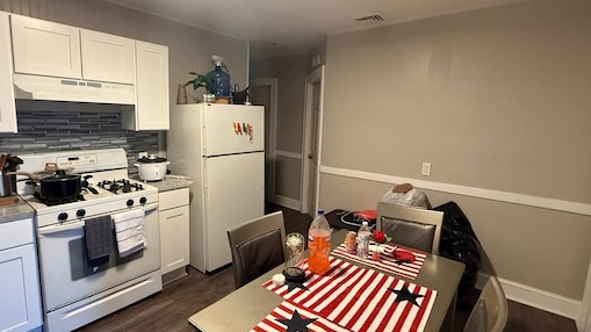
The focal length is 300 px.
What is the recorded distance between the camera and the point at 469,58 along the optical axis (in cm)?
247

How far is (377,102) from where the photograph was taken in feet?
9.83

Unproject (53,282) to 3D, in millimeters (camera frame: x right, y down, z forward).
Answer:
(-1504, 724, 1897)

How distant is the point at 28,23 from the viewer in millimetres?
1889

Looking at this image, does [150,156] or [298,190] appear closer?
[150,156]

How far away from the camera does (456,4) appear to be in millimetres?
2335

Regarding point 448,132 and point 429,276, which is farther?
point 448,132

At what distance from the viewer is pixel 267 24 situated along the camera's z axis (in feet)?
9.75

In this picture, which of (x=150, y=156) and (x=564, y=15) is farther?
(x=150, y=156)

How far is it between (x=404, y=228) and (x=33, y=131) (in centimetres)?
271

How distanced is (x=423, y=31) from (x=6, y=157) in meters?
3.31

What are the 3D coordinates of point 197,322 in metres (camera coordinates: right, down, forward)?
(-0.34, 0.54, 1.06)

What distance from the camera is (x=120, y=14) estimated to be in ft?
8.39

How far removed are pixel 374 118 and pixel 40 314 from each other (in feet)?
9.83

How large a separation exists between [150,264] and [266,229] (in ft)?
4.12

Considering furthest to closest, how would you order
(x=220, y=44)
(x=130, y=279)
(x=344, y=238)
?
1. (x=220, y=44)
2. (x=130, y=279)
3. (x=344, y=238)

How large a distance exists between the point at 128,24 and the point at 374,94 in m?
2.38

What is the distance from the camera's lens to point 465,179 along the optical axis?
8.54 ft

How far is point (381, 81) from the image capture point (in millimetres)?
2949

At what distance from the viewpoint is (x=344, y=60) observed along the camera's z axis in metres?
3.18

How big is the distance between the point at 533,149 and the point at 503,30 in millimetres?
957

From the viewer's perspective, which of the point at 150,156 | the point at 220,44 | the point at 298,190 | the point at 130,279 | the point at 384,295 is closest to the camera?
the point at 384,295

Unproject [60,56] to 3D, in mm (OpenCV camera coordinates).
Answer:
(-1604, -754, 2032)
